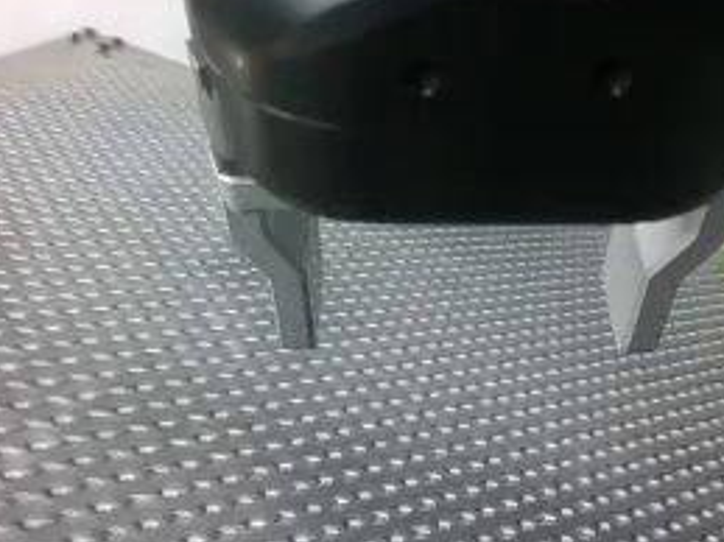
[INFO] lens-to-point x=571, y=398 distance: 524 mm
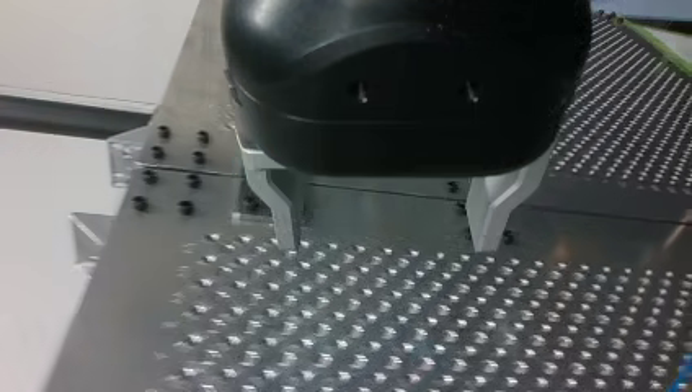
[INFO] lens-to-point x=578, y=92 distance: 674 mm
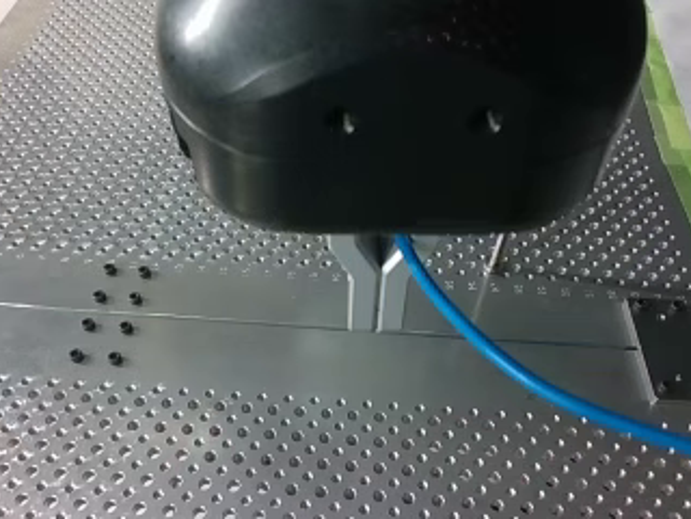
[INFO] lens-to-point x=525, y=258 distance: 602 mm
